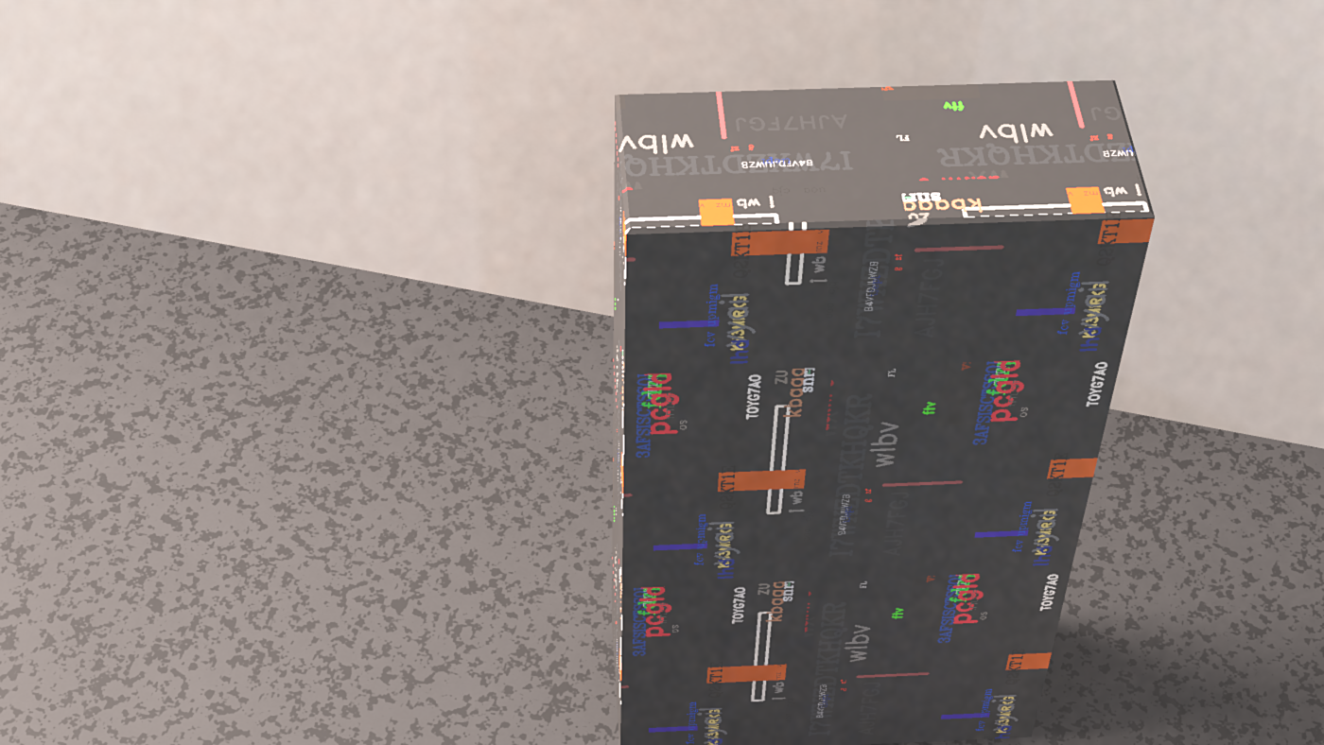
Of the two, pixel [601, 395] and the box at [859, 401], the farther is pixel [601, 395].
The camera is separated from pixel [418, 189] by 61.7 cm.
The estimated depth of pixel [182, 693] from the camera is 55.2 cm.
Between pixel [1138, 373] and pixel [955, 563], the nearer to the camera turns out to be pixel [955, 563].
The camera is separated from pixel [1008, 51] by 54.0 cm.
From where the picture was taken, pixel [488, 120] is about 59.4 cm away.
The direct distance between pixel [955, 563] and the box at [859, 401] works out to 5.7 cm.
